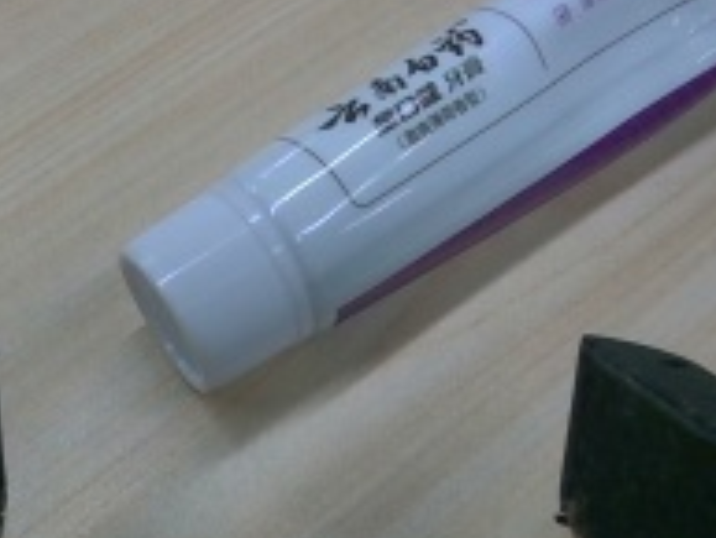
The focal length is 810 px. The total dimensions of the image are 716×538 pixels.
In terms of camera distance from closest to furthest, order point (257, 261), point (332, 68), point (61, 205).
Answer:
point (257, 261) → point (61, 205) → point (332, 68)

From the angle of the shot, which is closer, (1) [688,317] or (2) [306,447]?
(2) [306,447]

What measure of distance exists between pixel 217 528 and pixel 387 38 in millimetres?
110

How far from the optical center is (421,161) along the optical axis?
129mm

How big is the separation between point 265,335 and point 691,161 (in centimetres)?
9.5

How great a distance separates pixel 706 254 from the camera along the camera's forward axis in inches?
6.22

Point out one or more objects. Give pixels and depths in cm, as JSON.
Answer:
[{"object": "white toothpaste tube", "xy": [528, 87], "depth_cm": 14.0}]

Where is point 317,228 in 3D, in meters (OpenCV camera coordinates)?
(-0.007, -0.006, 0.122)

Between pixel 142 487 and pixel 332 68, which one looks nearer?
pixel 142 487

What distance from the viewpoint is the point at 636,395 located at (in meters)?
0.087

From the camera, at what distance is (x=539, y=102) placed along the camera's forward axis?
14.1 cm

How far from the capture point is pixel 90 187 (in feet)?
0.498

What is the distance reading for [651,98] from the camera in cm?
15.4

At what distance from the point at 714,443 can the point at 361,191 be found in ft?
0.208

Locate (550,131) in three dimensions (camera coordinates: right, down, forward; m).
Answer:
(0.031, -0.022, 0.142)

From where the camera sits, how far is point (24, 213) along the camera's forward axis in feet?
0.483

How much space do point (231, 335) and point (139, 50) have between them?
82mm

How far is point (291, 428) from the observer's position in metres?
0.131
